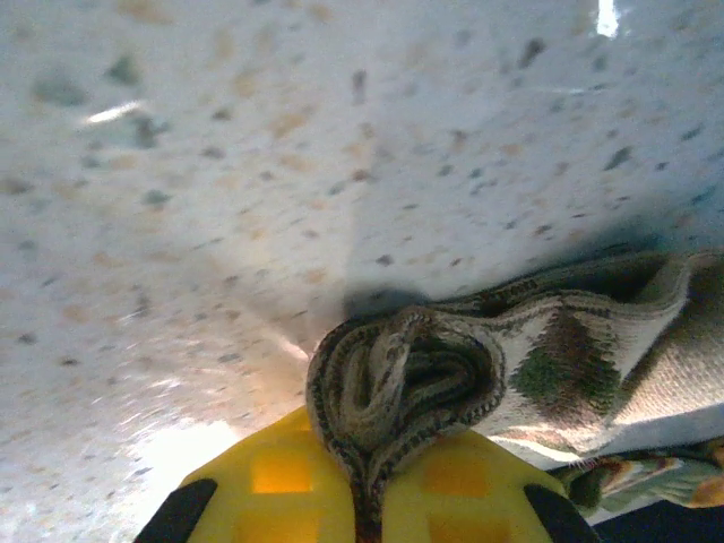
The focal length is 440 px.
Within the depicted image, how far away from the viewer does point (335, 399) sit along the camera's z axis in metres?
0.079

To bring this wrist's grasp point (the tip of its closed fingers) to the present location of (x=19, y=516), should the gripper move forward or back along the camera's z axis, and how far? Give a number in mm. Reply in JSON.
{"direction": "forward", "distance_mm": 19}

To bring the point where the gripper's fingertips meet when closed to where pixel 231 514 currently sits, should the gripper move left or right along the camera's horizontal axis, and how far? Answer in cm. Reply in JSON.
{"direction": "left", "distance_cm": 1.8}

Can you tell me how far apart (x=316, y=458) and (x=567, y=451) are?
8.1 cm

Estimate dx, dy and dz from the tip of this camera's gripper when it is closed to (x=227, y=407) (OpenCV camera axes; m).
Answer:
(-0.031, -0.004, 0.004)

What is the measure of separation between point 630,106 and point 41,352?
0.095m

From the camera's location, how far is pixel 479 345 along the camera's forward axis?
8.2 cm

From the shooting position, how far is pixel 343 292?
0.076 m

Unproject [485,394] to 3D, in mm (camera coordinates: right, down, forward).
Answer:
(23, 23, 81)

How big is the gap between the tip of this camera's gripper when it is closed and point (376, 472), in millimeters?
28

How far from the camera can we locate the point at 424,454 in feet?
0.234

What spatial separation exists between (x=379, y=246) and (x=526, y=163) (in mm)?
25

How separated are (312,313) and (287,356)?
0.014 m

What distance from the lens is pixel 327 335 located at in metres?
0.083

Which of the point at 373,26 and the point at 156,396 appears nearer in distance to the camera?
the point at 373,26

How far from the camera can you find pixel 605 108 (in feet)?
0.198

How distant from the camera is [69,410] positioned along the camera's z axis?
0.082 metres

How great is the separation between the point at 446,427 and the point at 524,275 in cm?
3.3

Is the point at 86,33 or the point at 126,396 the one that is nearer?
the point at 86,33

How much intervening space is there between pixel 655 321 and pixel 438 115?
0.191ft

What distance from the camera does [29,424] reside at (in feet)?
0.271

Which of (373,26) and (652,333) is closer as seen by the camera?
(373,26)

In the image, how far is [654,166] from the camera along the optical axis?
0.072 metres

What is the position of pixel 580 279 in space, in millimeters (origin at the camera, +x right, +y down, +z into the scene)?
(43, 2, 87)

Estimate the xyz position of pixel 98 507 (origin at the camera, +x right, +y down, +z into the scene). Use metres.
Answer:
(-0.073, 0.066, 0.121)
